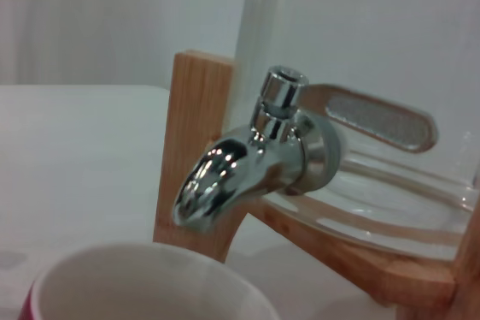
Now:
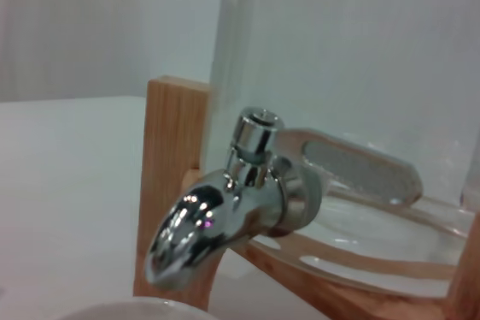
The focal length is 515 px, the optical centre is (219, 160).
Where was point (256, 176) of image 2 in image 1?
[280, 131]
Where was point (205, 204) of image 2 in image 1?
[230, 156]
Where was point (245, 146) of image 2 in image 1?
[272, 101]
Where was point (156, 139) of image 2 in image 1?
[180, 111]
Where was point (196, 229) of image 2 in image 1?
[219, 180]
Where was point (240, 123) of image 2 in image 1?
[268, 79]
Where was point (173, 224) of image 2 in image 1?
[199, 175]
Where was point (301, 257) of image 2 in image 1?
[317, 219]
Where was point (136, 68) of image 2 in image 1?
[155, 62]
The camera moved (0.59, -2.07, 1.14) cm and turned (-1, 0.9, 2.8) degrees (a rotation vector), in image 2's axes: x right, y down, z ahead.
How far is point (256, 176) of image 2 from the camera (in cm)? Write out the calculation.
Same point in image 1: (280, 131)
Lens distortion: small
With the camera's turn undone = (280, 131) rotated by (1, -0.9, -2.8) degrees = (270, 119)
Parallax in y = 119 - 176 = -57 px
Pixels from centre = 119 - 160 = -41 px
Depth = (focal length * move down - pixels from centre * move ahead) / parallax = (515 * (-2.07) - (-41) * 1.14) / (-57) = (-1066.05 - (-46.74)) / (-57) = -1019.31 / (-57) = 17.9 cm
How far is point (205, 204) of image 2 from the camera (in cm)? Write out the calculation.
Same point in image 1: (230, 156)
Lens distortion: small
With the camera's turn undone = (230, 156) rotated by (1, -0.9, -2.8) degrees = (221, 147)
Parallax in y = 147 - 204 = -57 px
Pixels from centre = 147 - 160 = -13 px
Depth = (focal length * move down - pixels from centre * move ahead) / parallax = (515 * (-2.07) - (-13) * 1.14) / (-57) = (-1066.05 - (-14.82)) / (-57) = -1051.23 / (-57) = 18.4 cm
